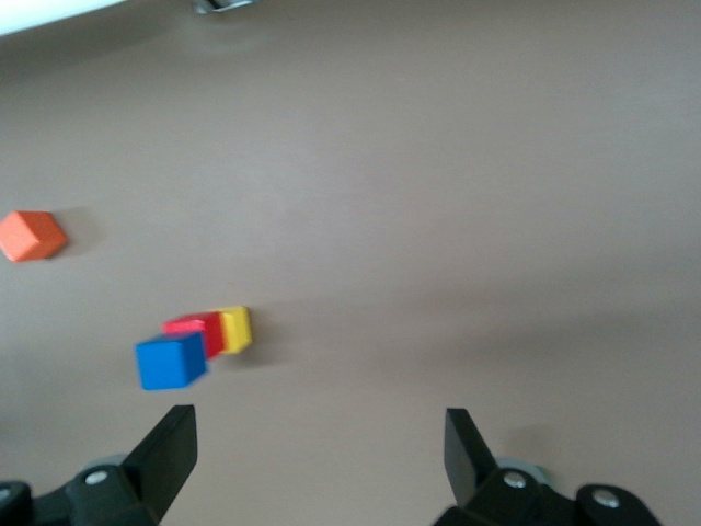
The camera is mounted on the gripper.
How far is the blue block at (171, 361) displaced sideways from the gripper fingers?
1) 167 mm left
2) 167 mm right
1)
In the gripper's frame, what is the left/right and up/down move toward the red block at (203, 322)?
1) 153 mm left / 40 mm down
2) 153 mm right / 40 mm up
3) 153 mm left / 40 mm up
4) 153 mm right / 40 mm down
1)
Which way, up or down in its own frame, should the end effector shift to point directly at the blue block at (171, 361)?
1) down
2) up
1)
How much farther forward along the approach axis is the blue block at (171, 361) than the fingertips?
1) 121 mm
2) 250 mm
2)
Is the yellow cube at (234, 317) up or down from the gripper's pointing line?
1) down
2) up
1)
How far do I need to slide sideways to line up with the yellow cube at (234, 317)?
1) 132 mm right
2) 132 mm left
2)
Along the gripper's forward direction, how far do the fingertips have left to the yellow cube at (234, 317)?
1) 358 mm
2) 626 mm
1)
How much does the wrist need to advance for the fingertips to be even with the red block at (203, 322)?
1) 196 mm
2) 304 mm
2)
